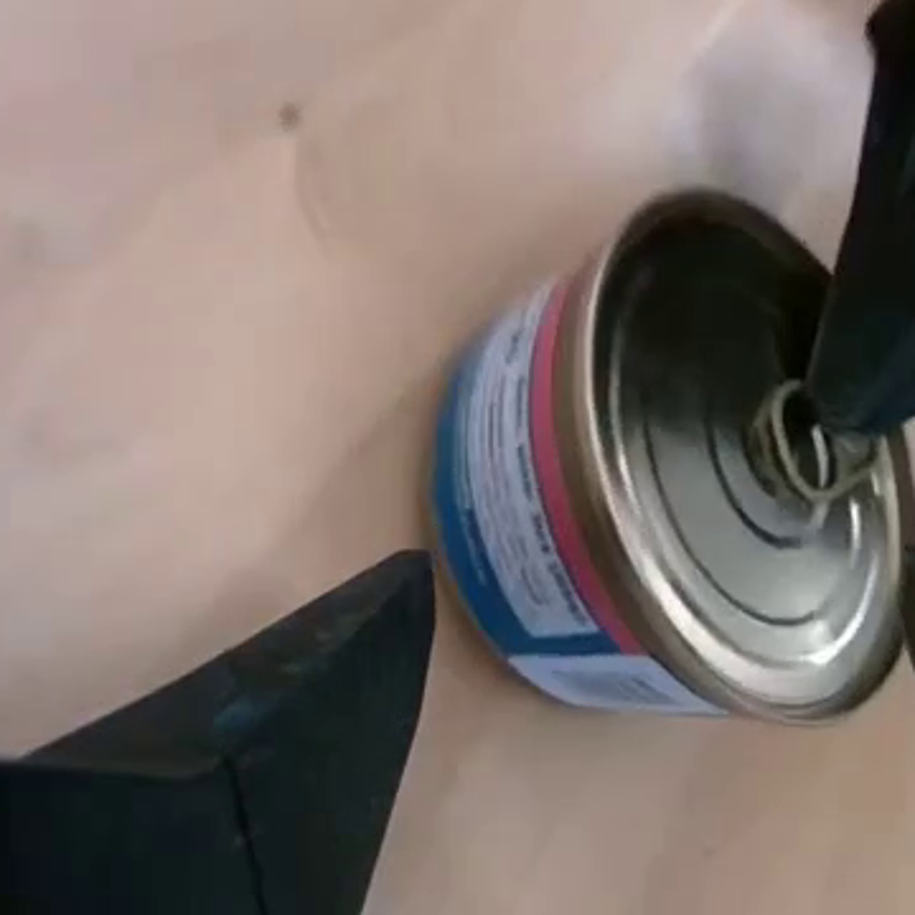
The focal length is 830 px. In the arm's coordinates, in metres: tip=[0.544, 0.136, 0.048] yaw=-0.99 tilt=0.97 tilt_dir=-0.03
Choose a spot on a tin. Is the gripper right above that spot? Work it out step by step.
Tin: at (677, 585)
Spot straight below the gripper: (610, 608)
Error right in the image ≈ 0.008 m
Error up in the image ≈ 0.003 m
Image right, in the arm's axes = (cos(yaw), sin(yaw)) = (cos(-0.99), sin(-0.99)) = (0.549, -0.836)
Image up, in the arm's axes = (-sin(yaw), cos(yaw)) = (0.836, 0.549)
Move = error right × image right + error up × image up = 0.008 × (0.549, -0.836) + 0.003 × (0.836, 0.549) = (0.007, -0.005) m
Goal = tip + move = (0.544, 0.136) + (0.007, -0.005) = (0.551, 0.131) m
Length of the move = √(0.007² + (-0.005)²) = 0.009 m
Lined up (within 0.02 m)? 0.009 < 0.02, so yes
